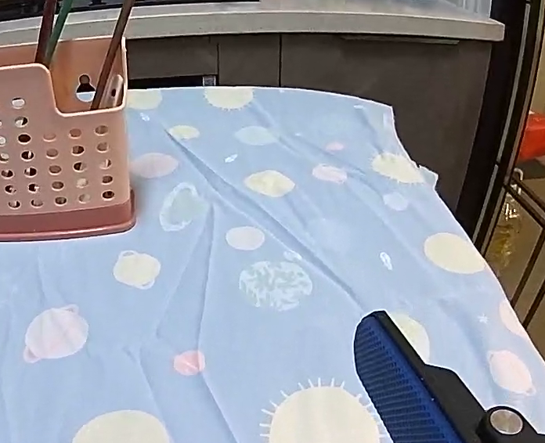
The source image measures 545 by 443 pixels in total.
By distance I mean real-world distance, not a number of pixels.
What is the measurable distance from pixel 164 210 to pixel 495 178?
1.00m

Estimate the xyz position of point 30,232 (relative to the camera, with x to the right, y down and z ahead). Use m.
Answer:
(-0.192, 0.010, 0.354)

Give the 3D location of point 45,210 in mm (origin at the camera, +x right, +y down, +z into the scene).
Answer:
(-174, -7, 347)

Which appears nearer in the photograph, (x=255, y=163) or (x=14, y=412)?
(x=14, y=412)

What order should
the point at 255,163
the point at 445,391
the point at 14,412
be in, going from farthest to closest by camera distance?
1. the point at 255,163
2. the point at 14,412
3. the point at 445,391

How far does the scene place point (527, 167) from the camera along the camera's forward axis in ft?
4.06

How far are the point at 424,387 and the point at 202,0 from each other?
3.066 ft

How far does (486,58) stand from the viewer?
99.2cm

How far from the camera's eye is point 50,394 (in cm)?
24.3

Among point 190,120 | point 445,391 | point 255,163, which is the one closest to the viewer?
point 445,391

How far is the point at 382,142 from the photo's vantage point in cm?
53.9

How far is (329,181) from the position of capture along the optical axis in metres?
0.46

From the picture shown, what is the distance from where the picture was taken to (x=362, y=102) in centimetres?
62.3

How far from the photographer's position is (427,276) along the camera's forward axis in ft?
1.18

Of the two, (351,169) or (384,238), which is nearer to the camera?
(384,238)

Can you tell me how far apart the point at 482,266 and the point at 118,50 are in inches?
13.32

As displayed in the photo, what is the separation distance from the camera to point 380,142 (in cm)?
54.0

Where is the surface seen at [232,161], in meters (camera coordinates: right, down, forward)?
(-0.039, -0.059, 0.477)

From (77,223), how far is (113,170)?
5.5cm

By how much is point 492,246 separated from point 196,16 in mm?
985

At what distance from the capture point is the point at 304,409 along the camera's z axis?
0.26 m

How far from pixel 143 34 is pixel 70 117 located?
548 mm

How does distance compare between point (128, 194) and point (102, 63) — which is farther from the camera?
point (128, 194)
